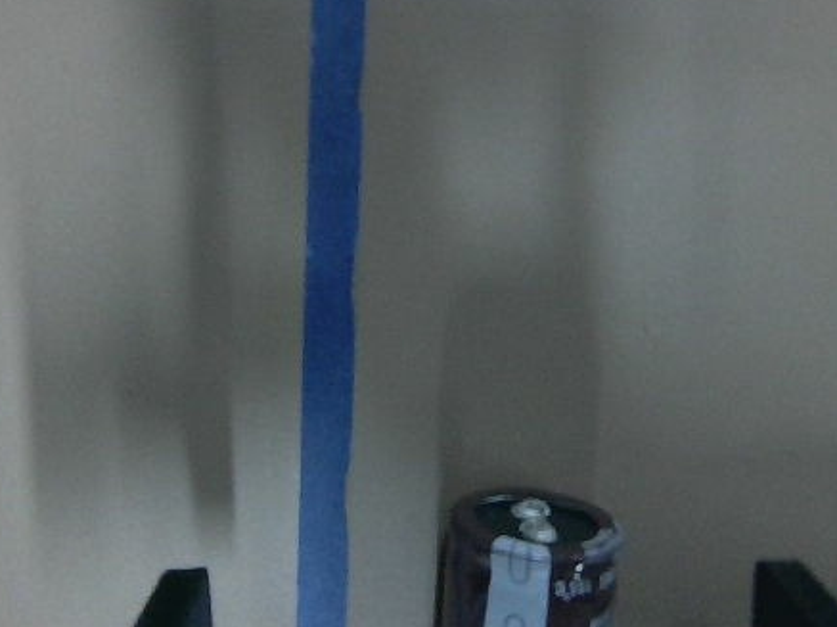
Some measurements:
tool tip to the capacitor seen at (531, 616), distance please 21mm
